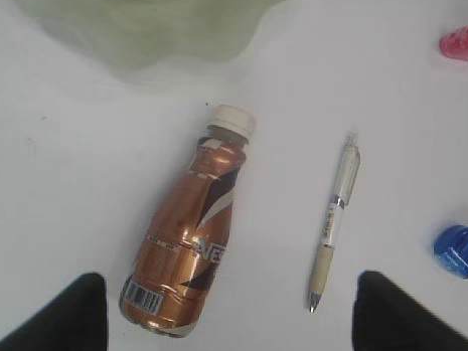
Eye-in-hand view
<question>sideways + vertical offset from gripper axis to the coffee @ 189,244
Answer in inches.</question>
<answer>1.0 in left, 3.5 in down</answer>
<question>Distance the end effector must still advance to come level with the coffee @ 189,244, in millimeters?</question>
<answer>192 mm</answer>
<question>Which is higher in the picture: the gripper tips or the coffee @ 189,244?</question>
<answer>the coffee @ 189,244</answer>
